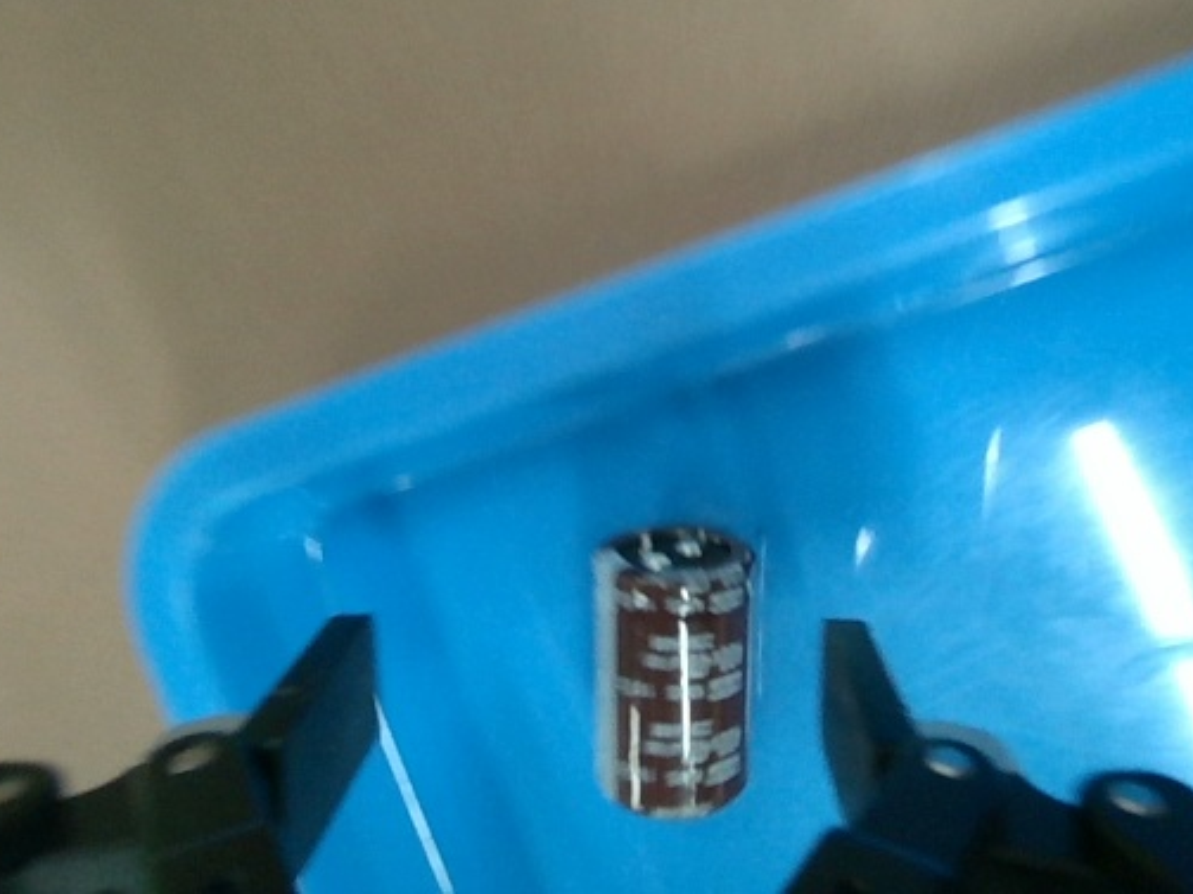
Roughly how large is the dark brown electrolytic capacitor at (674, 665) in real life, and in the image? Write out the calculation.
True span ≈ 5.4 cm
Endpoints: (674, 527), (674, 819)
Span in pixels = 819 - 527 = 292 px
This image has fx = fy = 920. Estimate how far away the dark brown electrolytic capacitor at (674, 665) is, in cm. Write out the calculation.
Depth = focal length × true span / span in pixels = 920 × 5.4 / 292 = 17.0 cm
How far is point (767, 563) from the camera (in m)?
0.182
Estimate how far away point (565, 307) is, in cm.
15.3
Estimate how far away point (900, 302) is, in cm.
17.0
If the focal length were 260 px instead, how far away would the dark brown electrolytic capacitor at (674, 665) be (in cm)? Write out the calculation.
Depth = focal length × true span / span in pixels = 260 × 5.4 / 292 = 4.8 cm
